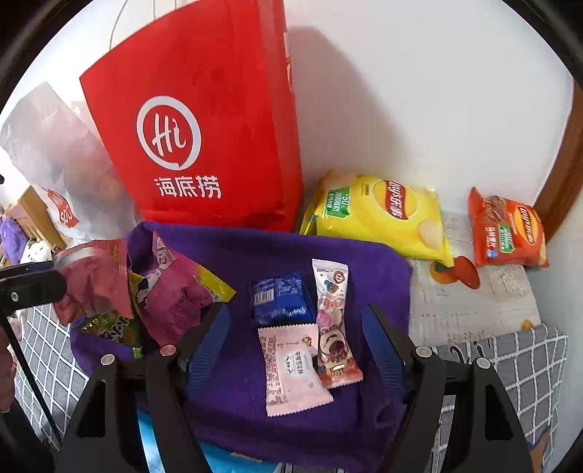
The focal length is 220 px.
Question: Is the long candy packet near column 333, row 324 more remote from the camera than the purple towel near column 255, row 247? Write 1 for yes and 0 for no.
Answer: 0

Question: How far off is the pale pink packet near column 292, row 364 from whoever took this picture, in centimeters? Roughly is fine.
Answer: 16

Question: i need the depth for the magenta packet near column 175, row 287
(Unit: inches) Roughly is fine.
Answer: 7

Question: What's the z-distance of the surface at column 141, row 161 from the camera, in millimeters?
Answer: 198

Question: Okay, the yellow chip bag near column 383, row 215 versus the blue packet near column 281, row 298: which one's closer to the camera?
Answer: blue packet

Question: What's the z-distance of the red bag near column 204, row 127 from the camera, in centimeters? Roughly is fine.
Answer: 16

